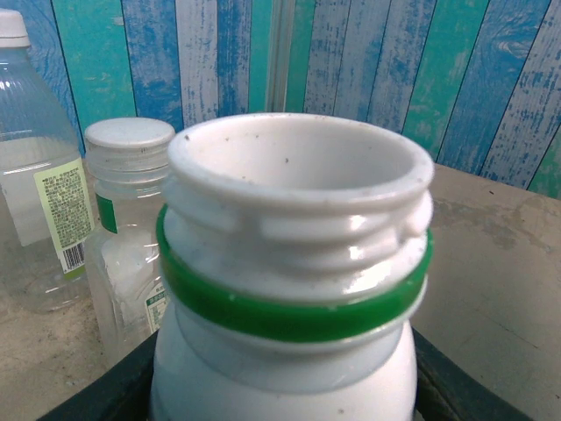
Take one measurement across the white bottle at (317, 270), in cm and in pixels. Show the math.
Physical size ≈ 4.7 cm
Edges: (162, 265), (424, 274)
Size in the image = √((424 − 162)² + (274 − 265)²) = 262 px
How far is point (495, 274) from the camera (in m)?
0.353
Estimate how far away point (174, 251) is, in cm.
6.0
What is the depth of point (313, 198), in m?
0.048
